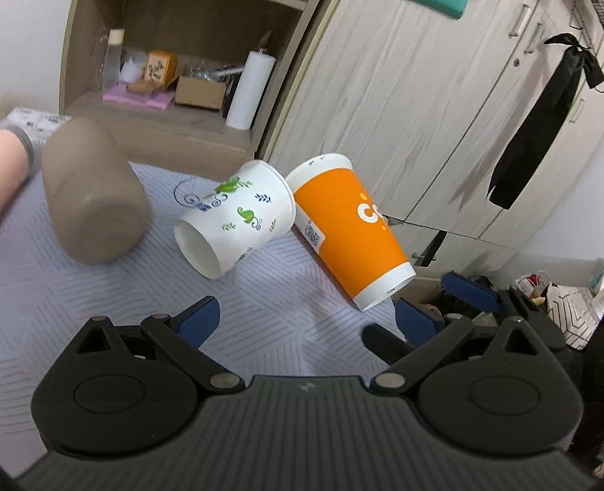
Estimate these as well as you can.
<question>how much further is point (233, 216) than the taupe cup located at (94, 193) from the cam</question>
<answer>5.5 cm</answer>
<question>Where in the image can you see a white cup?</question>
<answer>(236, 217)</answer>
